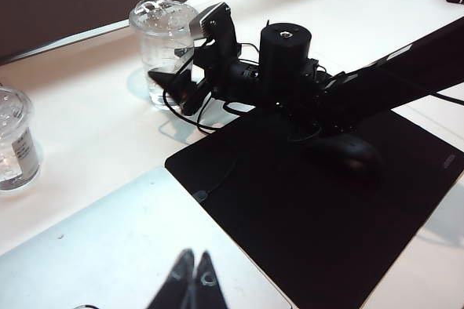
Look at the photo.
Measured along the approach axis, the fingertips are short of the cup seen at (7, 163) by 26 cm.
Measured against the claw, the cup seen at (7, 163) lies left.
